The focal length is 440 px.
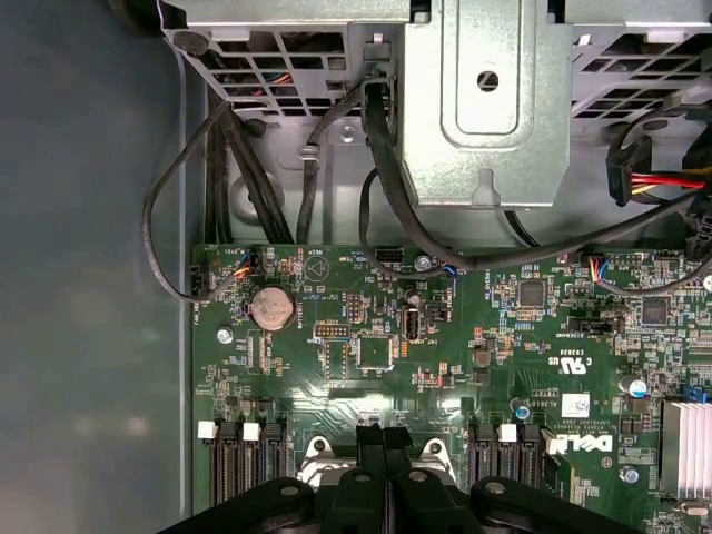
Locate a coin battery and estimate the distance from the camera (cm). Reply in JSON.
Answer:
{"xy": [273, 308], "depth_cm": 20.6}

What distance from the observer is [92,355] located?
0.464ft

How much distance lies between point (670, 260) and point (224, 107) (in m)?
0.218

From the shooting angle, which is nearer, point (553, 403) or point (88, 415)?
point (88, 415)

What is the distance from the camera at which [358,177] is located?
0.731 feet

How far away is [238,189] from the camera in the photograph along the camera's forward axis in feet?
0.742

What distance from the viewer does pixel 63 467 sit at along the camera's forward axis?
128mm

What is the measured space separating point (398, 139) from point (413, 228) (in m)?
0.030

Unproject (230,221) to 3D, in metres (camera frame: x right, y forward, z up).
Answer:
(-0.065, 0.228, 0.026)

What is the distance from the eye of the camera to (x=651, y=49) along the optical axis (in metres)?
0.142

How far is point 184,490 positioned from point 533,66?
22.7cm

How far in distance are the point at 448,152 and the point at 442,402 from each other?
129 millimetres

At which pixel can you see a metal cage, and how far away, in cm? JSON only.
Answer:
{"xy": [478, 100], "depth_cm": 12.5}

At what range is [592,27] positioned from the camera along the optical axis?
12.7cm

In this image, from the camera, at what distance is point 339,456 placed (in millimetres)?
208

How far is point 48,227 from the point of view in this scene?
0.120 metres

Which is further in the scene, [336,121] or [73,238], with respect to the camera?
[336,121]

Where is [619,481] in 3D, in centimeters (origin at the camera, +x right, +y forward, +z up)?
(12.6, 20.9, -10.0)

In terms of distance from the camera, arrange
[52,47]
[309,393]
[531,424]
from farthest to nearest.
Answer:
1. [309,393]
2. [531,424]
3. [52,47]
